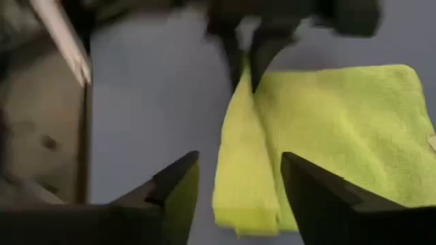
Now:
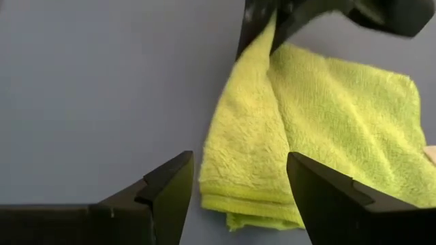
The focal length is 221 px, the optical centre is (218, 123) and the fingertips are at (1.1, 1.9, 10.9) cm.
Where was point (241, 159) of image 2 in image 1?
[238, 185]
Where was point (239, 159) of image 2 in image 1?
[236, 185]
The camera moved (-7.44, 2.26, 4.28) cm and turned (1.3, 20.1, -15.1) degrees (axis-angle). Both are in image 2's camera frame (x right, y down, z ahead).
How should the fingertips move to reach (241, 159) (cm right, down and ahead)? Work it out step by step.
Match in image 1: (238, 185)
Lens distortion: small
Without the rotation = (238, 185) rotated by (-1.3, -20.1, 15.1) degrees = (141, 186)
Parallax in x = 141 − 241 = -100 px
Pixels from centre = 141 − 218 = -77 px
Depth = (focal length × move right − pixels from centre × move ahead) ÷ parallax = (221 × (-7.44) − (-77) × 4.28) ÷ (-100) = (-1644.24 − (-329.56)) ÷ (-100) = -1314.68 ÷ (-100) = 13.1 cm
Right of the camera = (x − centre x) × depth ÷ focal length = (241 − 218) × 13.1 ÷ 221 = 1.4 cm
Down from the camera = (y − centre y) × depth ÷ focal length = (159 − 123) × 13.1 ÷ 221 = 2.1 cm
From the fingertips = (right, down, depth) − fingertips = (1.4, 2.1, 13.1) − (1.1, 1.9, 10.9) = (0.3, 0.2, 2.2) cm
Is that point where the fingertips would close? no
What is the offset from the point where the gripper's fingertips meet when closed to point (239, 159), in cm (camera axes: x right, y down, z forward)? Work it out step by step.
Match in image 1: (236, 185)
Lens distortion: small
Without the rotation = (236, 185) rotated by (-1.3, -20.1, 15.1) degrees = (139, 186)
Parallax in x = 139 − 239 = -100 px
Pixels from centre = 139 − 218 = -79 px
Depth = (focal length × move right − pixels from centre × move ahead) ÷ parallax = (221 × (-7.44) − (-79) × 4.28) ÷ (-100) = (-1644.24 − (-338.12)) ÷ (-100) = -1306.12 ÷ (-100) = 13.1 cm
Right of the camera = (x − centre x) × depth ÷ focal length = (239 − 218) × 13.1 ÷ 221 = 1.2 cm
Down from the camera = (y − centre y) × depth ÷ focal length = (159 − 123) × 13.1 ÷ 221 = 2.1 cm
From the fingertips = (right, down, depth) − fingertips = (1.2, 2.1, 13.1) − (1.1, 1.9, 10.9) = (0.1, 0.2, 2.2) cm
Is that point where the fingertips would close? no
